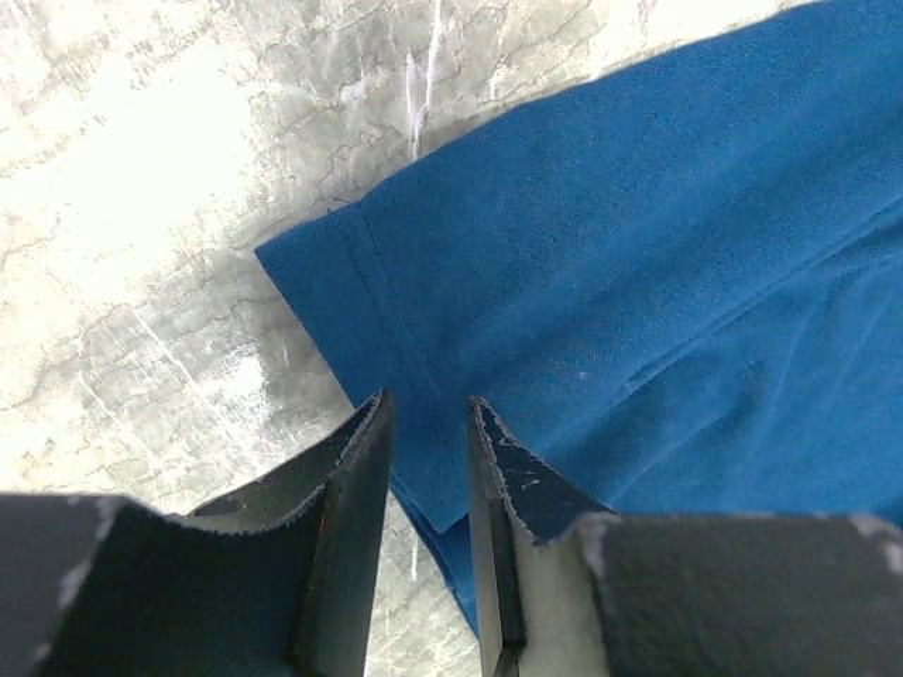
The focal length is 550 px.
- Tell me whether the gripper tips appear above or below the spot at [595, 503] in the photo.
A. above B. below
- A
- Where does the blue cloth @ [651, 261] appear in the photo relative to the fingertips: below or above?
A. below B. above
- B
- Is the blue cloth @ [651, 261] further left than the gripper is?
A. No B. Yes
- A
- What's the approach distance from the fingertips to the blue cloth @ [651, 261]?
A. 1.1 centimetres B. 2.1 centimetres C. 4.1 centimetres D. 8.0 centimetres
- C
